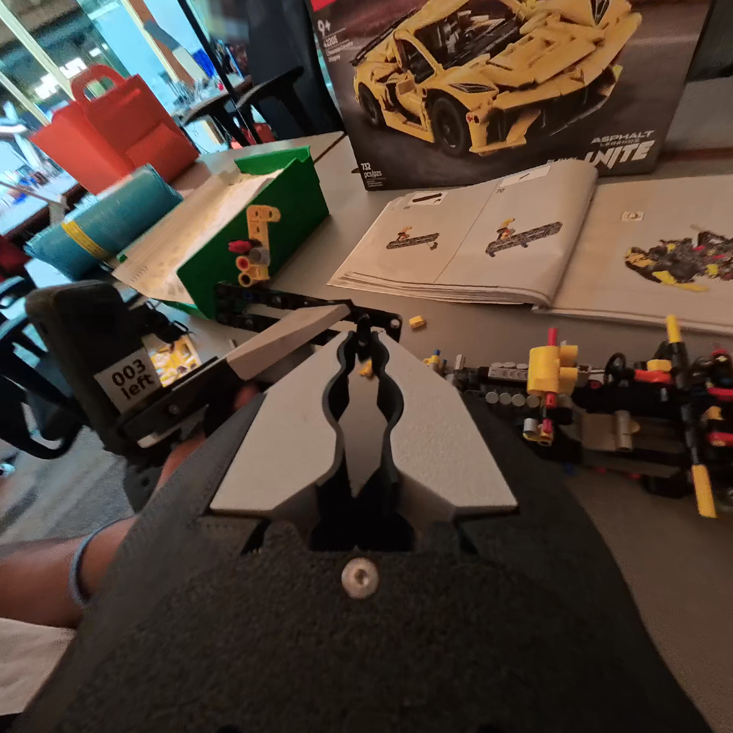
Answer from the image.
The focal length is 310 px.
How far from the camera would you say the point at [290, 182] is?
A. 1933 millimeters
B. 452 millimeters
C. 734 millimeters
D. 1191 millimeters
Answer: B.
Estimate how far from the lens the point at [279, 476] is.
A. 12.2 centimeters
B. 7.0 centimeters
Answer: B.
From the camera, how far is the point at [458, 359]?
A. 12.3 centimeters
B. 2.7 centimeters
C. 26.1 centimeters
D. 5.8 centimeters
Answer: C.
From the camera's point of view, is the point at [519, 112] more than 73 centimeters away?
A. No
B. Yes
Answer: A.
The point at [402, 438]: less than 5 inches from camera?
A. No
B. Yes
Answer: B.
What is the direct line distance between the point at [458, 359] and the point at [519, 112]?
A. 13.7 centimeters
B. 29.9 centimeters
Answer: B.
